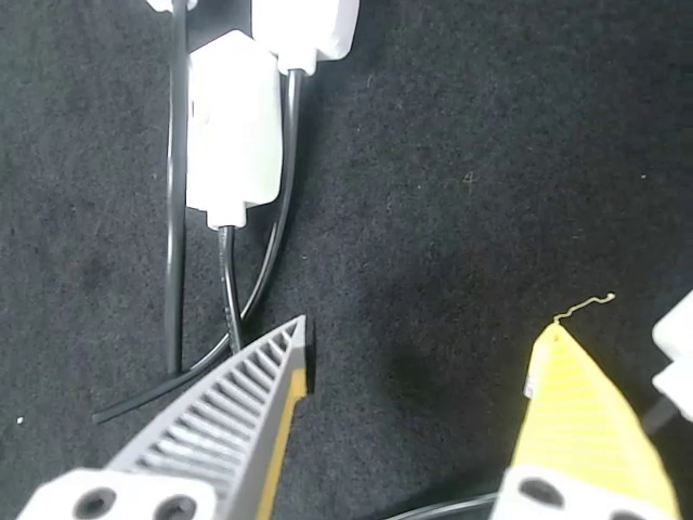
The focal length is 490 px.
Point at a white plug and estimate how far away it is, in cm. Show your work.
Position in the image: (304, 31)
Endpoints: (253, 37), (352, 37)
Size in the image = 352 - 253 = 99 px
Actual size: about 3.0 cm
Depth = focal length * actual size / size in the image = 490 * 3.0 / 99 = 14.8 cm
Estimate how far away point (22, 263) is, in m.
0.19
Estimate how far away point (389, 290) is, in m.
0.14
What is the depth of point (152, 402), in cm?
16.3
